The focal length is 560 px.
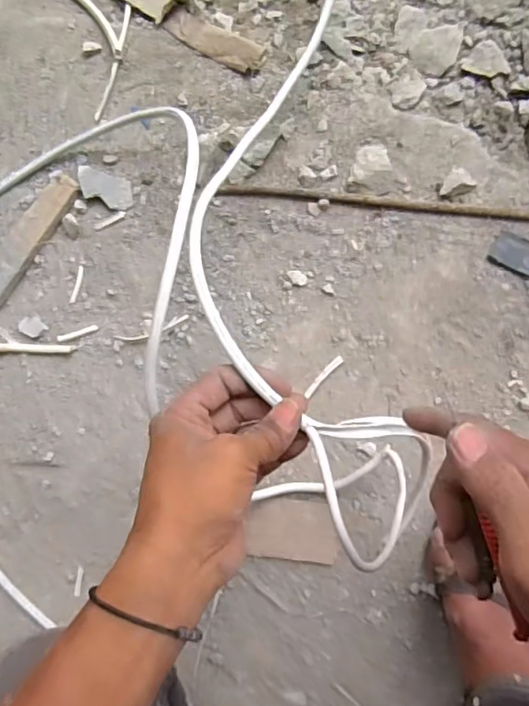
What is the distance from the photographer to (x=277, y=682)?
559mm

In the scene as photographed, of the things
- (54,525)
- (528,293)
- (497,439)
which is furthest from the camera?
(54,525)

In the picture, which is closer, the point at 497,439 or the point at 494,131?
the point at 497,439

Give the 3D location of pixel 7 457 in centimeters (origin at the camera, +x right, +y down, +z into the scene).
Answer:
(-26.2, 10.6, 58.7)

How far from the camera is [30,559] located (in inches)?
23.33

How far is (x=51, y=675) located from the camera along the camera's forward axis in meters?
0.28

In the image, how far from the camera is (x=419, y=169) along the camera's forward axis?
1.756 feet

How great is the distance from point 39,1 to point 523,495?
651 millimetres

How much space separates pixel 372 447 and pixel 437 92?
358 mm

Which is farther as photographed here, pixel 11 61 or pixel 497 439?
pixel 11 61

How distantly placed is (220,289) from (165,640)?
13.41 inches

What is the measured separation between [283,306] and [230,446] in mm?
262

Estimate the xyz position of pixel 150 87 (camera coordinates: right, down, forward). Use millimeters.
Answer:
(-117, -273, 564)

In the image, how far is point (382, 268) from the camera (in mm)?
544

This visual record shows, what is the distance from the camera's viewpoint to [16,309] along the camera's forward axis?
1.917 ft

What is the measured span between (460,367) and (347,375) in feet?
0.36

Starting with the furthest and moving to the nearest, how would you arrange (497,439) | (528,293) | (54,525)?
(54,525) → (528,293) → (497,439)

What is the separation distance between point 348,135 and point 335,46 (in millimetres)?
92

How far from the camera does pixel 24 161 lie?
1.890 ft

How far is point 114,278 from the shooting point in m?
0.57

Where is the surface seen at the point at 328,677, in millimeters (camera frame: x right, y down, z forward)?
(61, 308, 559)

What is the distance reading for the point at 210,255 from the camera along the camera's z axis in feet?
1.84

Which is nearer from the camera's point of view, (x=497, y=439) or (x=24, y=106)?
(x=497, y=439)
